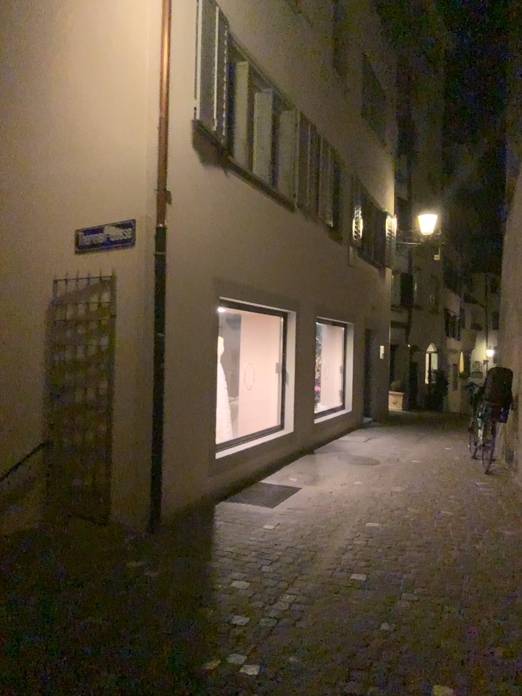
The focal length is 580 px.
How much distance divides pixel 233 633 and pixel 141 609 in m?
0.58

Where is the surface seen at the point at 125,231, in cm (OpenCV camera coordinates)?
(-110, -89, 473)

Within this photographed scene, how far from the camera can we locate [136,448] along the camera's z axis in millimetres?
4727

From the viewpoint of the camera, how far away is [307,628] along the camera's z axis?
3.20 metres

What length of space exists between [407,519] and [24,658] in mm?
3250

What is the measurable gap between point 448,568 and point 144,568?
209cm

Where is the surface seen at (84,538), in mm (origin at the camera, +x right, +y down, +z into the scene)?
(-1346, 1517, 4445)

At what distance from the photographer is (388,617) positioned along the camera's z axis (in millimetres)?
3312

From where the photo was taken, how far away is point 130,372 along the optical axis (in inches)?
187

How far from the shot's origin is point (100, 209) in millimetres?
4754

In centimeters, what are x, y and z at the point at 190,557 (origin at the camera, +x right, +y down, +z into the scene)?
(-50, 156, 417)

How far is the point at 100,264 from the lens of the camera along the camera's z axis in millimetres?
4758

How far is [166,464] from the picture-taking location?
494 cm

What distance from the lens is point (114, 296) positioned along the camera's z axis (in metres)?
4.75

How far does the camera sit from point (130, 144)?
15.7ft

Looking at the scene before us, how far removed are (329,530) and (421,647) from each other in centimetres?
178
